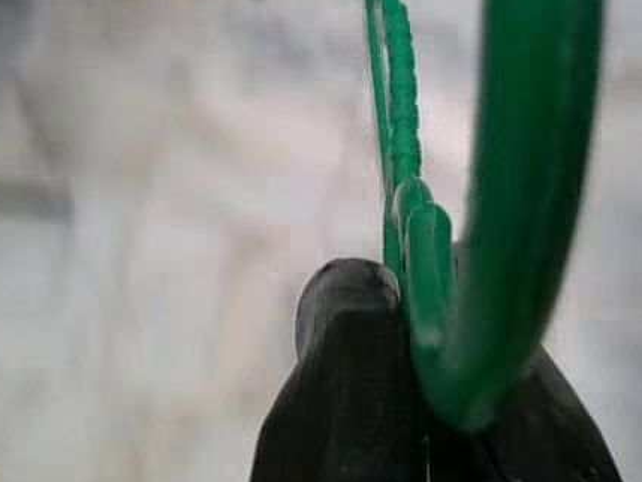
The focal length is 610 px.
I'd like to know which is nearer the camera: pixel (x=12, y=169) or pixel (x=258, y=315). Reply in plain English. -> Of pixel (x=12, y=169) and pixel (x=258, y=315), the camera is closer to pixel (x=258, y=315).
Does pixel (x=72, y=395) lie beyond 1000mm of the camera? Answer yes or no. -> no
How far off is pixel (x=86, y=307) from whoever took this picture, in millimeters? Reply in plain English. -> From the lens, pixel (x=86, y=307) is about 810mm away.
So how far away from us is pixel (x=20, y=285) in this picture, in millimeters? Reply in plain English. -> From the viewpoint of this photo, pixel (x=20, y=285) is 837mm away.
